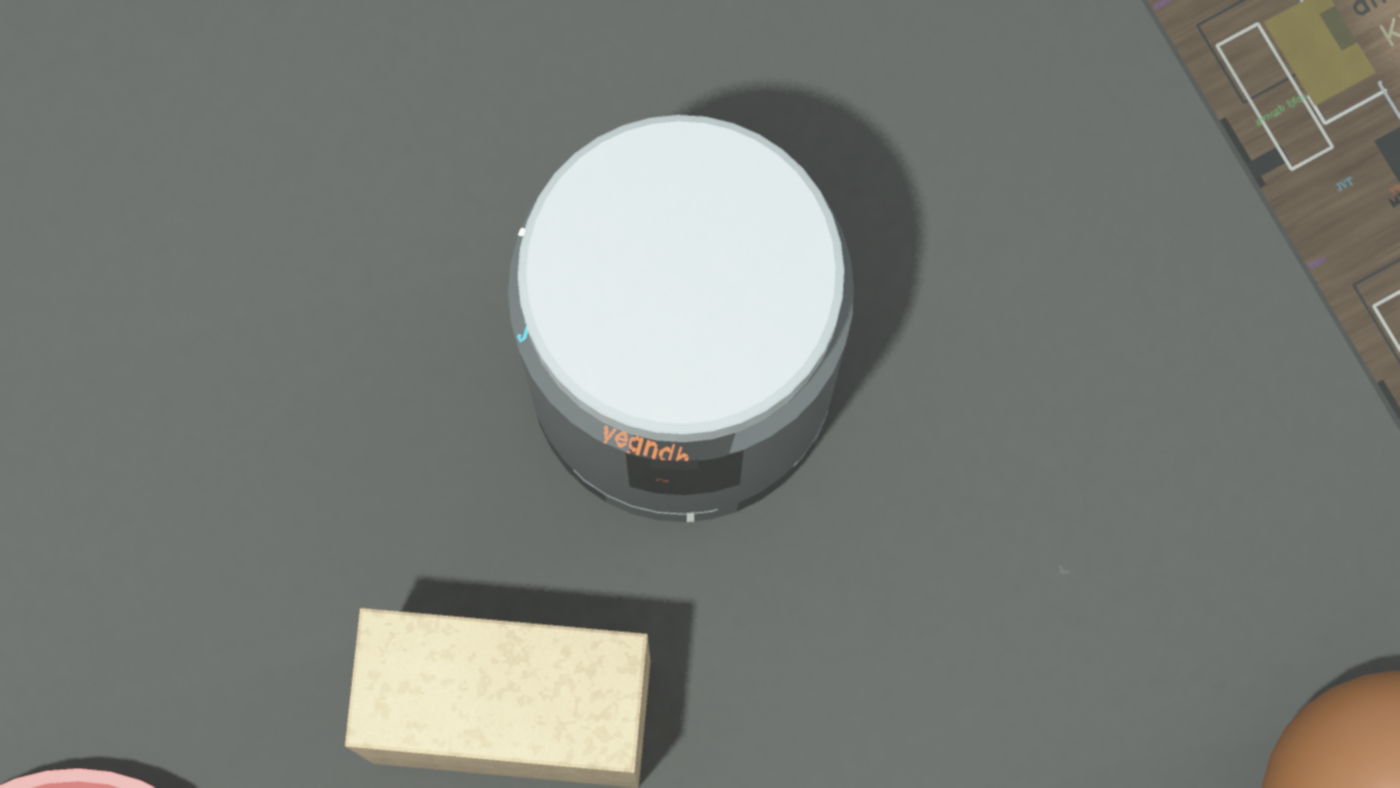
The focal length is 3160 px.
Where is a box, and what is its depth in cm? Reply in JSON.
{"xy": [499, 697], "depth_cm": 73.5}
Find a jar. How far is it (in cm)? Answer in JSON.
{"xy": [681, 316], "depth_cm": 69.3}
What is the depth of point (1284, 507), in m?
0.815
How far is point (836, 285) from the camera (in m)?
0.695
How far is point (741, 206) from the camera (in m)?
0.697
